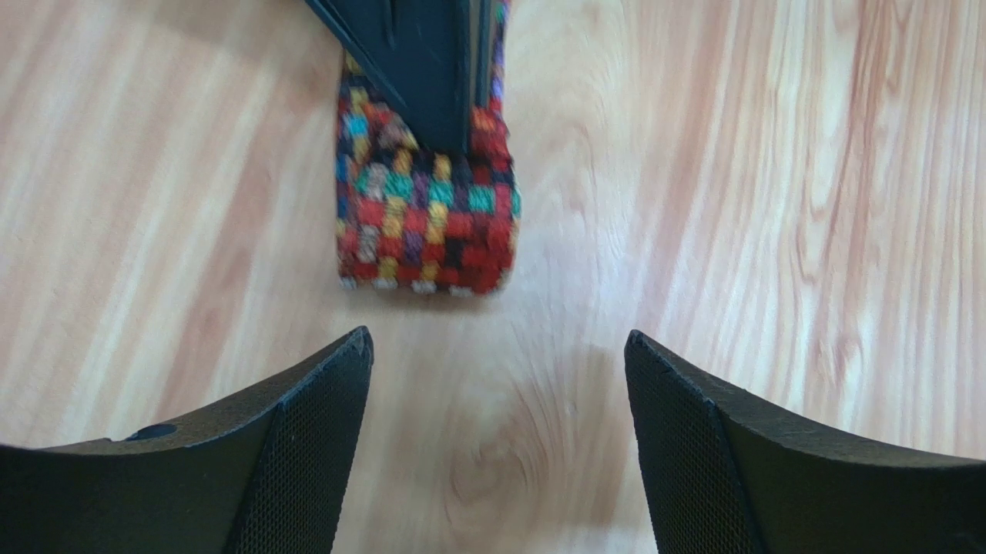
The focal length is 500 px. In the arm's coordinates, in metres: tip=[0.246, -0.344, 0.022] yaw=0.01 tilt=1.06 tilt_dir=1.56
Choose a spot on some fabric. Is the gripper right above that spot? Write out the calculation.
Fabric: pixel (429, 202)
Spot straight below the gripper: (496, 348)
Gap right in the picture ≈ -0.020 m
Gap up in the picture ≈ 0.039 m
Picture right, in the arm's axes = (cos(yaw), sin(yaw)) = (cos(0.01), sin(0.01)) = (1.000, 0.010)
Picture up, in the arm's axes = (-sin(yaw), cos(yaw)) = (-0.010, 1.000)
Move = gap right · picture right + gap up · picture up = -0.020 · (1.000, 0.010) + 0.039 · (-0.010, 1.000) = (-0.020, 0.039) m
New position = tip + move = (0.246, -0.344) + (-0.020, 0.039) = (0.226, -0.305) m
Distance to move = √((-0.020)² + 0.039²) = 0.044 m
Lined up (within 0.02 m)? 0.044 ≥ 0.02, so no
